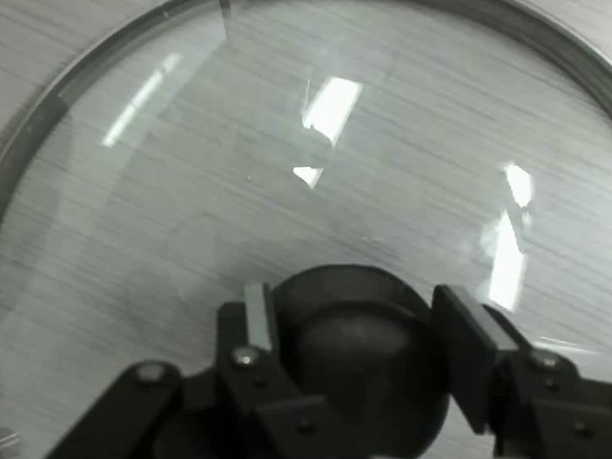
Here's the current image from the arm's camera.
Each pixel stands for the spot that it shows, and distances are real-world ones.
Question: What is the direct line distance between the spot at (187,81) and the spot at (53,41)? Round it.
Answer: Roughly 0.05 m.

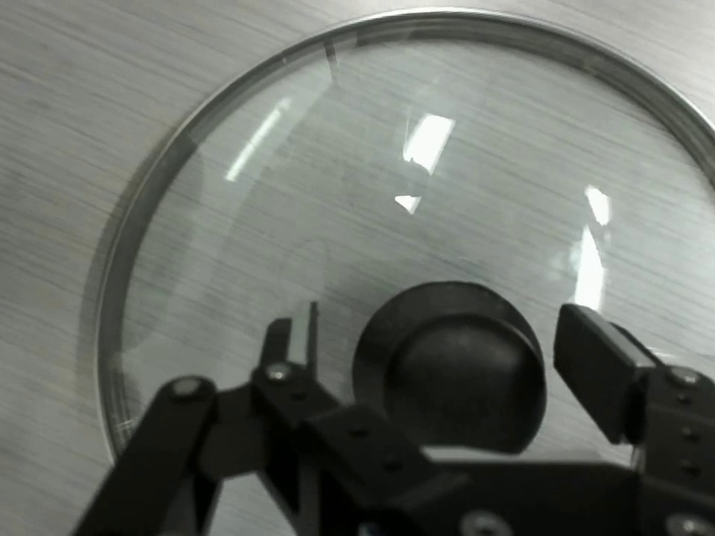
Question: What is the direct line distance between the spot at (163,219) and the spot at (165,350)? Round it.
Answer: Roughly 0.05 m.

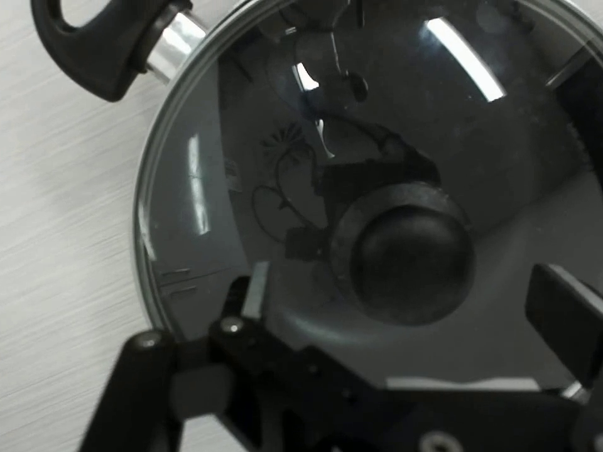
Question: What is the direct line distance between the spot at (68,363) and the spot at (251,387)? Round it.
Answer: Roughly 0.32 m.

